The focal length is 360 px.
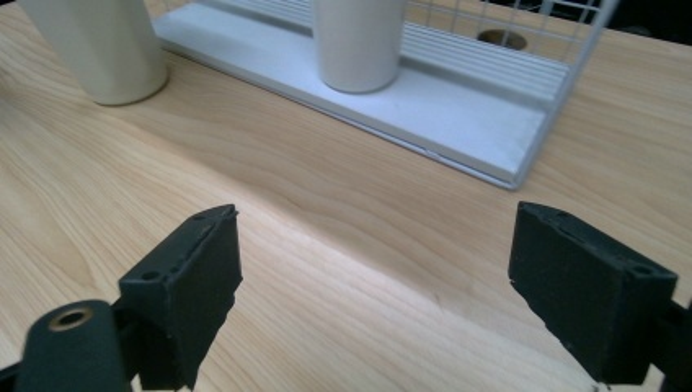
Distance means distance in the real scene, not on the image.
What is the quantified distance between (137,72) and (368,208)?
0.729 feet

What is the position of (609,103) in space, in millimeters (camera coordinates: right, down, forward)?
(215, -75, 287)

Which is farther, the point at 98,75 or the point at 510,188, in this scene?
the point at 98,75

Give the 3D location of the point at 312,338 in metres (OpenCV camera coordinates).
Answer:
(-0.016, 0.070, 0.172)

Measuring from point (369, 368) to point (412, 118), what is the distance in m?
0.17

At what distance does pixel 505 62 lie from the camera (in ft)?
0.98

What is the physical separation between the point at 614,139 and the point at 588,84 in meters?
0.07

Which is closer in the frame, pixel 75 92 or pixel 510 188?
pixel 510 188

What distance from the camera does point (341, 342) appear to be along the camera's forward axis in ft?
0.56

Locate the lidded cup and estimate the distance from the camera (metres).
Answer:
[93, 49], 0.262 metres

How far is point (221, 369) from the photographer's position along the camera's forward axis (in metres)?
0.16

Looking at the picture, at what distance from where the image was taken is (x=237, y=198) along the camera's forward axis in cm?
23.0

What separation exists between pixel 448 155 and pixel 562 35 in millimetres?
242

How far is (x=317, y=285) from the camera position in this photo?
0.624 ft

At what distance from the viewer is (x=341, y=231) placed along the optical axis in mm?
212

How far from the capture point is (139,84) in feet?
0.96

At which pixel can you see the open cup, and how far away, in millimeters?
(359, 41), 240 millimeters

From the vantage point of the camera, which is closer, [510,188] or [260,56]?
[510,188]

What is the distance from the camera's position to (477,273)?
0.631 feet
